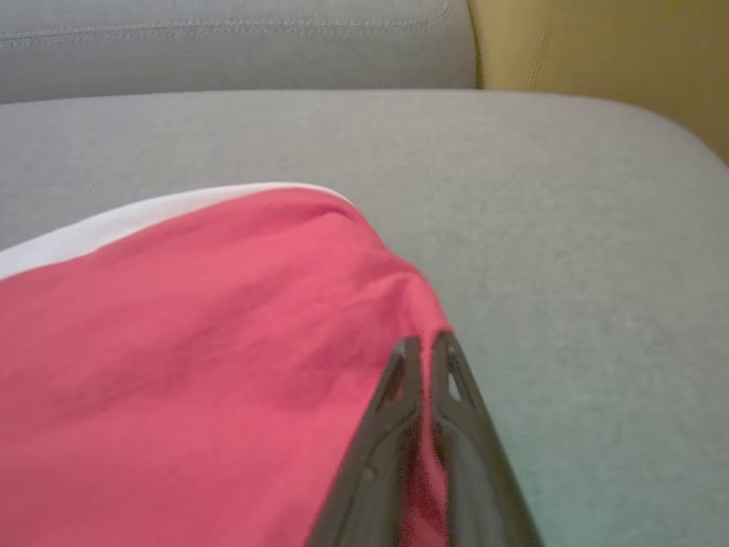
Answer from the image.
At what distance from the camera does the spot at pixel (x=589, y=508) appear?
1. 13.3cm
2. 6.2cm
1.

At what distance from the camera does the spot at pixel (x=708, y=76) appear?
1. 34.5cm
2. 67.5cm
1.

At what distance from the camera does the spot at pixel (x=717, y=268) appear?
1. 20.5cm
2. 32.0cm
1.

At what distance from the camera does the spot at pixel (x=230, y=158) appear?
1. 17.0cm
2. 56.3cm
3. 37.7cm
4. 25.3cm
4.

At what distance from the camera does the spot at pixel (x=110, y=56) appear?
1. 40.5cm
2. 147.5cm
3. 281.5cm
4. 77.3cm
1.

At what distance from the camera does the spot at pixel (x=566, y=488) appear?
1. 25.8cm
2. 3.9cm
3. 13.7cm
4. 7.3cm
3.

